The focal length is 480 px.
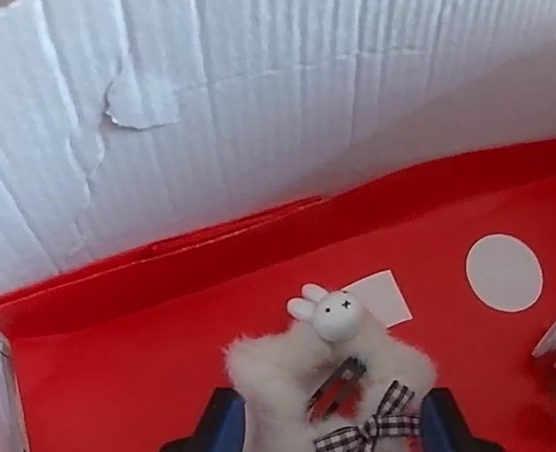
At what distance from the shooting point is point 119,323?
15.0cm

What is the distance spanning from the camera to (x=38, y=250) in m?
0.122

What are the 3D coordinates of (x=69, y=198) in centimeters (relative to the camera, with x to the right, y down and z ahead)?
(-5.5, -0.8, 11.6)

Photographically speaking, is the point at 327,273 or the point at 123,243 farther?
the point at 327,273

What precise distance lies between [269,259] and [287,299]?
1.5 centimetres

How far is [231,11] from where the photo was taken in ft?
0.319

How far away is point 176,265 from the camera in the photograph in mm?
144

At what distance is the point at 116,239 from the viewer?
133mm

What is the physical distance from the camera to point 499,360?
0.469 ft

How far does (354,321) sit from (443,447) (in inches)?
1.99

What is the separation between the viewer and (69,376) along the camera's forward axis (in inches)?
5.51

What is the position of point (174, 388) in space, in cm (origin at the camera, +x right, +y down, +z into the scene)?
(-3.3, 4.9, 13.9)

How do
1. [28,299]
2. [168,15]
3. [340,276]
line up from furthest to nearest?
[340,276], [28,299], [168,15]

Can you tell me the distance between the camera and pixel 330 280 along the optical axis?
0.160 meters

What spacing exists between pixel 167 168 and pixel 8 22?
58 millimetres

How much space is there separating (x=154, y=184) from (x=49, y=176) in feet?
0.096

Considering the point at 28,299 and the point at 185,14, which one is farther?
the point at 28,299
